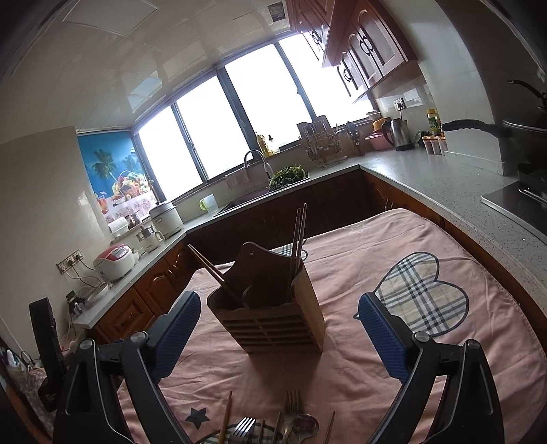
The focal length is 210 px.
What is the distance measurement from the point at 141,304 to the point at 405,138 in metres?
2.00

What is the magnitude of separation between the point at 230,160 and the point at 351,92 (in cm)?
139.9

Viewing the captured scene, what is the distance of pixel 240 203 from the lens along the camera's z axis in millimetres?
1720

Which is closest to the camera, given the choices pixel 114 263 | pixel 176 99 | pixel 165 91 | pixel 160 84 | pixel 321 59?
pixel 114 263

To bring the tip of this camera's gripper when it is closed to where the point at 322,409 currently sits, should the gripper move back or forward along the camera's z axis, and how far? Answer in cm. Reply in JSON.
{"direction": "forward", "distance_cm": 6.7}

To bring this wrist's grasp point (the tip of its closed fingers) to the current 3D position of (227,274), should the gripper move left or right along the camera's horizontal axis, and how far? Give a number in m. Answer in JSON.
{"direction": "left", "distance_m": 0.087}

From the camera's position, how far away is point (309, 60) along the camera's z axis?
5.222 ft

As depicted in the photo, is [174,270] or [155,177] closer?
[174,270]

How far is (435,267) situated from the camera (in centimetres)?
31.3

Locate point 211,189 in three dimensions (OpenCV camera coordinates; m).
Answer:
(-0.683, -0.461, 2.067)

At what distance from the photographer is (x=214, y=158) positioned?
214.4 centimetres

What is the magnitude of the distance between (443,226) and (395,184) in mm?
317

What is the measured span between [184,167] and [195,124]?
53.4 cm

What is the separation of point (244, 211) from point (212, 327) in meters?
1.13

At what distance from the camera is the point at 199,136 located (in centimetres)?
205.9

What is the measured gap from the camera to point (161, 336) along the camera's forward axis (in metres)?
0.07

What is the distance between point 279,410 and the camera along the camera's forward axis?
8.45 inches

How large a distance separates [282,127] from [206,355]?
6.699 feet

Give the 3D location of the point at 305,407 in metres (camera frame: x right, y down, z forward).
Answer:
(0.037, 0.230, 0.207)

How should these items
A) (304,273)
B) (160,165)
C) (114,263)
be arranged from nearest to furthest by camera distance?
(304,273), (114,263), (160,165)

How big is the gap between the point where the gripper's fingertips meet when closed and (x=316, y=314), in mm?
203

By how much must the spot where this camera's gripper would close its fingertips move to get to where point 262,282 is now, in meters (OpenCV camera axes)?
(-0.025, 0.037, 0.190)

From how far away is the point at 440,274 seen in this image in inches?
11.54

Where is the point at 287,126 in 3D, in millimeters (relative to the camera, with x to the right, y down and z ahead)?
(96, -1071, 1904)

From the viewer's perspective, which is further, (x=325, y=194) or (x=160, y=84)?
(x=160, y=84)

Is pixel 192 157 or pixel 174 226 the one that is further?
pixel 192 157

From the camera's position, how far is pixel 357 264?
1.479ft
